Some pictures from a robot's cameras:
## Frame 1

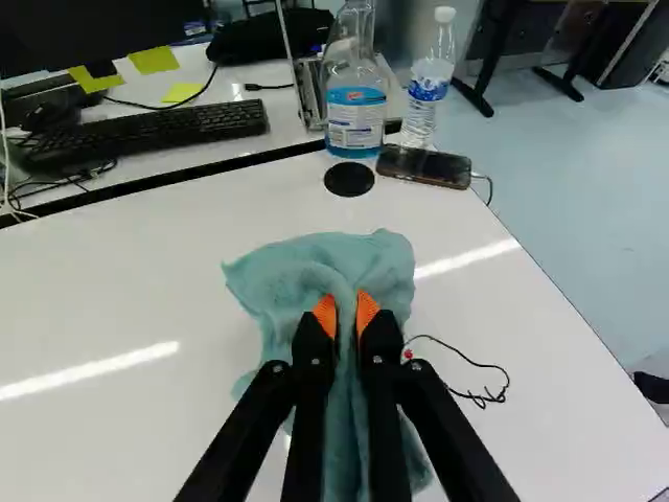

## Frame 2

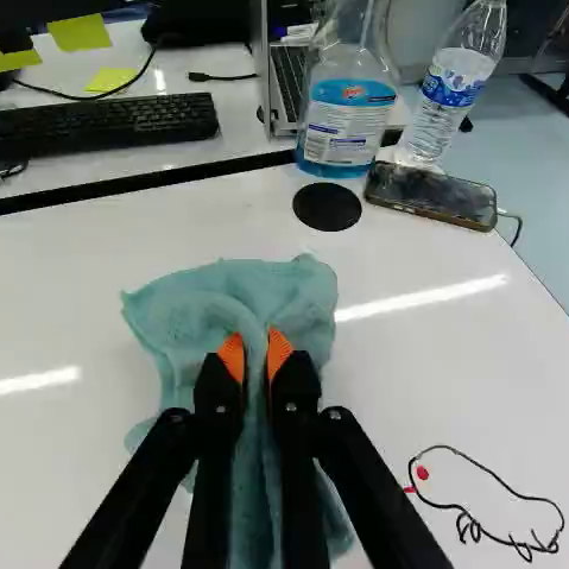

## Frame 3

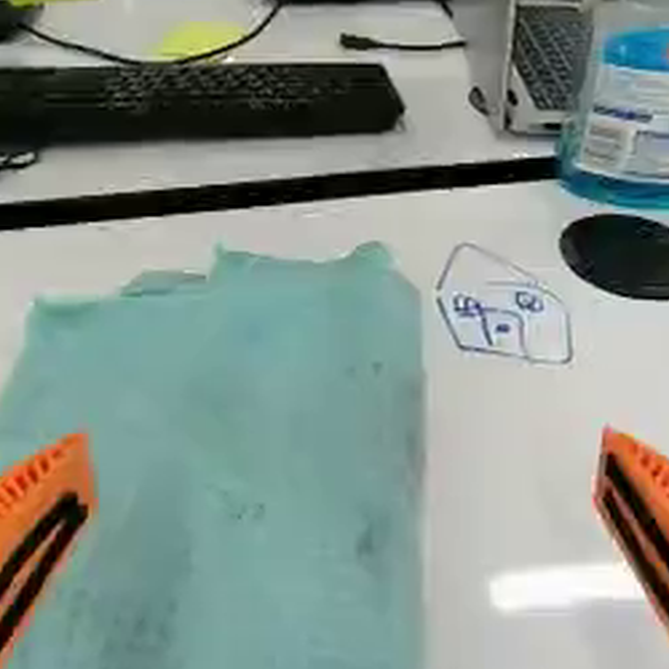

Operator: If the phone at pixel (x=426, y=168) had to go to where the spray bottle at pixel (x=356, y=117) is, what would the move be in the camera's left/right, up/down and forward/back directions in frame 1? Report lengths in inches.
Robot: left: 4.9 / up: 2.8 / back: 1.4
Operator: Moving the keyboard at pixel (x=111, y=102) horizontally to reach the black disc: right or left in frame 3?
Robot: right
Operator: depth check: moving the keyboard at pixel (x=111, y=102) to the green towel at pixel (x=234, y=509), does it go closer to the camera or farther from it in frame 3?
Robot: closer
